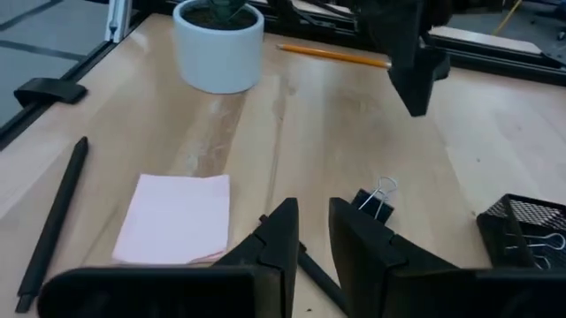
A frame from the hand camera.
How much further from the camera does the spot at column 516, row 22 appear to be than the spot at column 378, row 33? Roughly is fine.
Answer: ~120 inches.
What's the depth of the spot at column 113, row 45 in this frame? Roughly is fine.
Answer: ~15 inches.
Camera distance of the spot at column 201, row 90? Roughly is fine.
Answer: ~13 inches.
Quick one: depth of the spot at column 522, row 57? Roughly is fine.
Answer: ~20 inches.
Distance of the spot at column 113, row 45 relative to the spot at column 289, row 135? Roughly is fine.
Answer: ~11 inches.
What's the z-distance of the spot at column 289, row 135 from the camera? Roughly is fine.
Answer: ~12 inches.
Report the point-to-point distance between the spot at column 522, row 57 and the spot at column 516, row 22. Roughly is fine.
Answer: ~151 inches.
